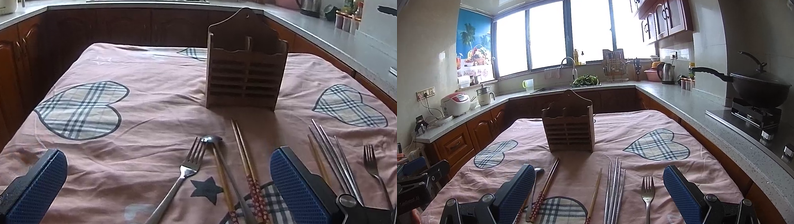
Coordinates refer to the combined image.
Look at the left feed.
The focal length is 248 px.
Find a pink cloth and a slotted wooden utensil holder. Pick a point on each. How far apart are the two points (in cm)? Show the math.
Pink cloth: pixel (107, 138), depth ~ 35.7 cm
Slotted wooden utensil holder: pixel (245, 63), depth ~ 42.4 cm
Offset across the image ~ 25.6 cm
Depth offset = 42.4 - 35.7 = 6.7 cm
Distance = sqrt(offset across the image**2 + depth offset**2) = sqrt(25.6**2 + 6.7**2) = 26.5 cm
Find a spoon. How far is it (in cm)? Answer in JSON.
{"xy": [231, 180], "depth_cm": 29.2}
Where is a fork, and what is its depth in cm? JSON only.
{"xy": [174, 192], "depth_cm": 27.3}
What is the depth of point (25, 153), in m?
0.31
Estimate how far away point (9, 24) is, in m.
1.08
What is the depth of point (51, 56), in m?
1.60
